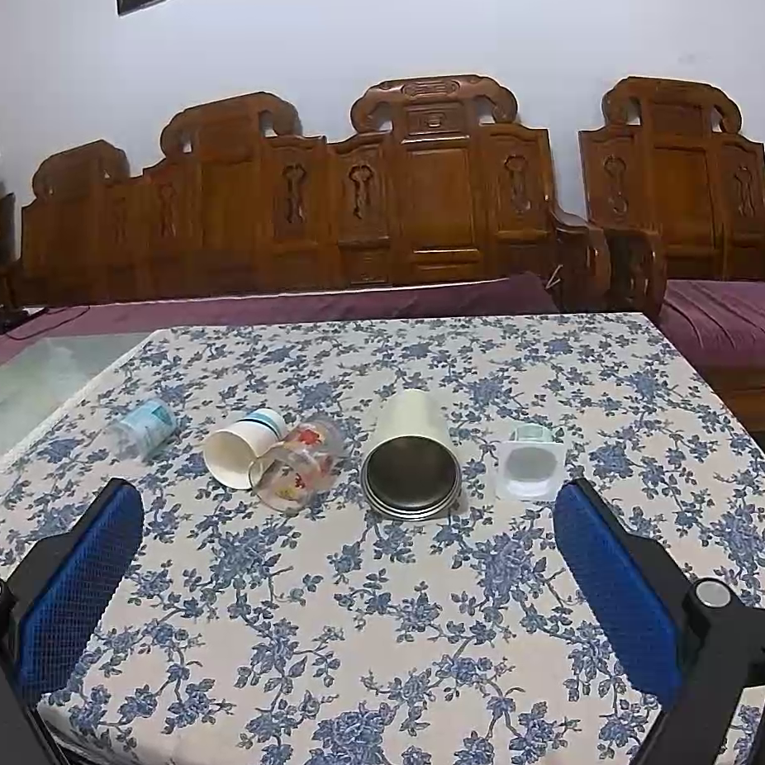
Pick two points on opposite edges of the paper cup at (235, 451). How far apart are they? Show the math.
True span ≈ 9.9 cm
Edge pixels: (215, 478), (270, 409)
Span in pixels = √((270 − 215)² + (478 − 409)²) = 88 px
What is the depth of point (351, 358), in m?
0.806
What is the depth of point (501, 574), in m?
0.371
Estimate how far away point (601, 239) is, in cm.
91.1
